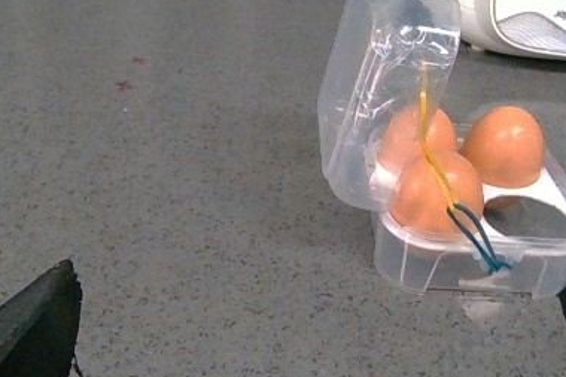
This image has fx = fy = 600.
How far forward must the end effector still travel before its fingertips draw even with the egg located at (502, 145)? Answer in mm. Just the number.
182
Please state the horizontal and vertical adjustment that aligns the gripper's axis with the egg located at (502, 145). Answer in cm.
right 10.8 and down 7.3
